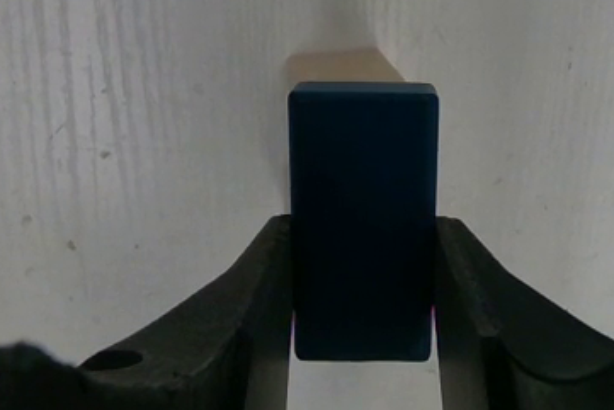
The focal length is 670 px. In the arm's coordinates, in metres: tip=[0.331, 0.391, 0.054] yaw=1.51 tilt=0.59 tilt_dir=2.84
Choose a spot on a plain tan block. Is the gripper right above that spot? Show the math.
Plain tan block: pixel (347, 65)
Going straight down, the gripper lands at: (369, 215)
Offset right in the image ≈ 0.003 m
Offset up in the image ≈ 0.022 m
Image right, in the arm's axes = (cos(yaw), sin(yaw)) = (cos(1.51), sin(1.51)) = (0.061, 0.998)
Image up, in the arm's axes = (-sin(yaw), cos(yaw)) = (-0.998, 0.061)
Move = offset right * image right + offset up * image up = 0.003 * (0.061, 0.998) + 0.022 * (-0.998, 0.061) = (-0.022, 0.004) m
New position = tip + move = (0.331, 0.391) + (-0.022, 0.004) = (0.309, 0.395) m
Distance to move = sqrt((-0.022)^2 + 0.004^2) = 0.022 m
Lined up (within 0.02 m)? 0.022 >= 0.02, so no
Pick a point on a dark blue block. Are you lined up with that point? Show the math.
Dark blue block: pixel (363, 176)
Going straight down, the gripper lands at: (369, 215)
Offset right in the image ≈ -0.003 m
Offset up in the image ≈ 0.015 m
Image right, in the arm's axes = (cos(yaw), sin(yaw)) = (cos(1.51), sin(1.51)) = (0.061, 0.998)
Image up, in the arm's axes = (-sin(yaw), cos(yaw)) = (-0.998, 0.061)
Move = offset right * image right + offset up * image up = -0.003 * (0.061, 0.998) + 0.015 * (-0.998, 0.061) = (-0.015, -0.002) m
New position = tip + move = (0.331, 0.391) + (-0.015, -0.002) = (0.316, 0.389) m
Distance to move = sqrt((-0.015)^2 + (-0.002)^2) = 0.015 m
Lined up (within 0.02 m)? 0.015 < 0.02, so yes
